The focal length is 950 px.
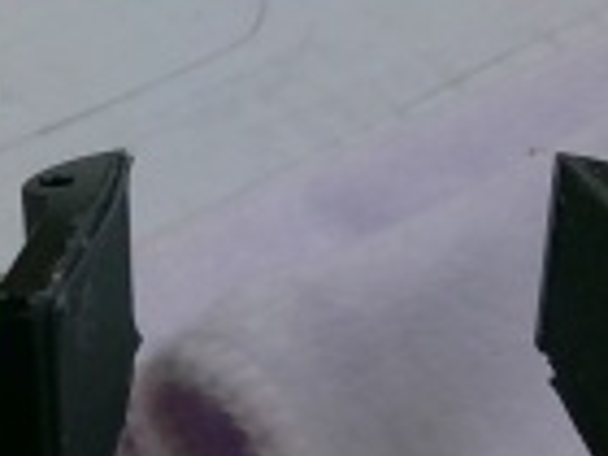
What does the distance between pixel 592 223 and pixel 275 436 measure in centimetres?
3.8

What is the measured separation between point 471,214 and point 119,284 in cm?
6.5

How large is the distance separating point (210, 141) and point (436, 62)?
0.216 feet

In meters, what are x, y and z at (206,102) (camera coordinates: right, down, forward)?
(-0.021, -0.027, 0.200)

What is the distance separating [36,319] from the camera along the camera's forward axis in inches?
2.83

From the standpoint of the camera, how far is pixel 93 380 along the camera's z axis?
0.083 meters

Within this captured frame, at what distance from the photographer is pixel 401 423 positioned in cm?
10.8

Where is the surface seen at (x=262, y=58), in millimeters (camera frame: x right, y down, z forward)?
(-10, -39, 214)

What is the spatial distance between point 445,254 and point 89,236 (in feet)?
0.203

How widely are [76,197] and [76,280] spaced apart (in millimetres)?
15

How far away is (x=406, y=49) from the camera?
0.229 metres

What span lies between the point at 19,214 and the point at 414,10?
119 millimetres

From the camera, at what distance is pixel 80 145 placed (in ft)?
0.602

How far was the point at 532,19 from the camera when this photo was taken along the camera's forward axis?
25.0 cm

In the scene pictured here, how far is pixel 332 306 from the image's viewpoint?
11.2cm

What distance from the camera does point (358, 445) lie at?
0.100 metres

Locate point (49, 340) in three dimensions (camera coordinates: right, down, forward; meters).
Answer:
(-0.020, 0.009, 0.073)

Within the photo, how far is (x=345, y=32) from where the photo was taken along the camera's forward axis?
22.8 cm
